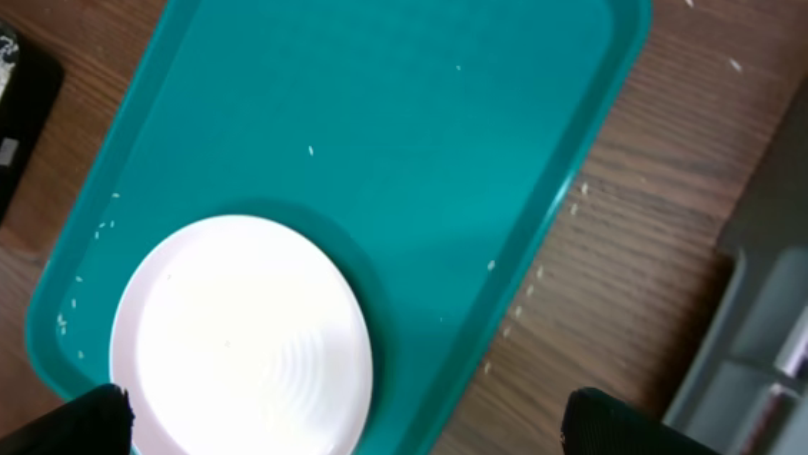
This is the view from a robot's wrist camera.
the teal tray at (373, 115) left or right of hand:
right
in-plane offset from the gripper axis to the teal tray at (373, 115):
right 16 millimetres and up 21 millimetres
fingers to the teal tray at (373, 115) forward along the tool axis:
234 millimetres
